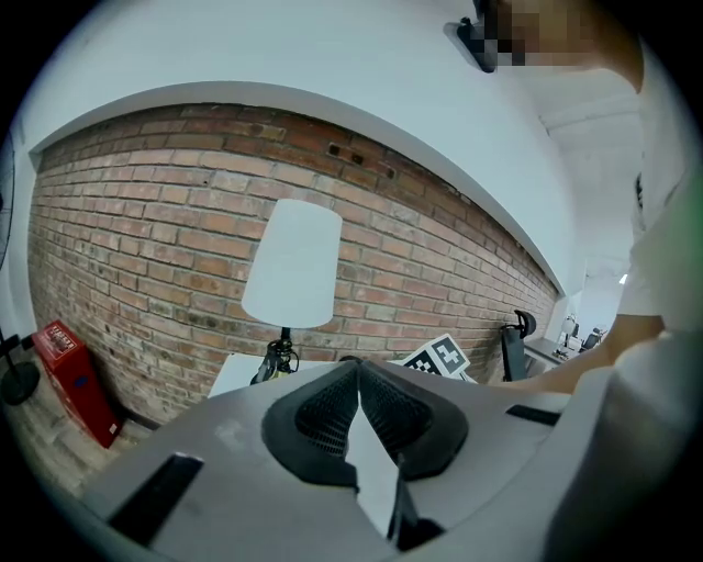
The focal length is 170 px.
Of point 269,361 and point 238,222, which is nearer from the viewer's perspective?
point 269,361

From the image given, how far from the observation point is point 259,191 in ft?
1.260

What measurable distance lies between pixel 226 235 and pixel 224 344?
32.6cm

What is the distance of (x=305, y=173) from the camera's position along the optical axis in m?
0.411

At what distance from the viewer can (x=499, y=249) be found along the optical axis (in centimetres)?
72.1

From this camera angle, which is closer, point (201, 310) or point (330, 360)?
point (201, 310)

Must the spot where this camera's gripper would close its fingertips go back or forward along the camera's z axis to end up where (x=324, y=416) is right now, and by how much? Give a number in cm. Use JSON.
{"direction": "back", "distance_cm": 4.0}

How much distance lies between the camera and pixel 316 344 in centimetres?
50.8

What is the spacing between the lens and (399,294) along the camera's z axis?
22.34 inches

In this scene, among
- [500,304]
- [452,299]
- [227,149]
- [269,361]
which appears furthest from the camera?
[500,304]

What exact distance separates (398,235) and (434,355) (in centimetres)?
40.4

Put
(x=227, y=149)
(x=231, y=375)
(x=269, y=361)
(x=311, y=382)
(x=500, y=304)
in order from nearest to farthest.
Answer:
(x=311, y=382)
(x=269, y=361)
(x=231, y=375)
(x=227, y=149)
(x=500, y=304)

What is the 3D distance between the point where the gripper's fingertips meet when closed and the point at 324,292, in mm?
146

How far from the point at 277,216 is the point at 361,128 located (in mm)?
381

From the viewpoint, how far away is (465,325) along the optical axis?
722 millimetres

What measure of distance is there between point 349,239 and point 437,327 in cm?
52.4

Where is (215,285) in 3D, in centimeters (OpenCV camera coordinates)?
(-38.9, 1.7, 38.8)

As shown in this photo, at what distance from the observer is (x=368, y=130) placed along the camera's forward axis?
0.362 m

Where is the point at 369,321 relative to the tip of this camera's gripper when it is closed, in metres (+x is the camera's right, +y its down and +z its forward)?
(0.043, 0.086, 0.440)

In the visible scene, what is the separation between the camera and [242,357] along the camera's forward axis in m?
0.371

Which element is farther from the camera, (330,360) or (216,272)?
(330,360)

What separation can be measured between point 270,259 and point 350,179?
0.378m

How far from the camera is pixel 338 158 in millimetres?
427

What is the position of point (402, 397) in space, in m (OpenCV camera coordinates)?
(0.023, 0.057, 0.068)

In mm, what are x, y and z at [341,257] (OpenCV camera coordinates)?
(-39, -66, 485)

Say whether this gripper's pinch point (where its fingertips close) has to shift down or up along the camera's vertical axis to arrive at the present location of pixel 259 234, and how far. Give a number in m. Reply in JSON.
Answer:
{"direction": "up", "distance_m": 0.176}

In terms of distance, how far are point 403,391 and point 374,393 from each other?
30 mm
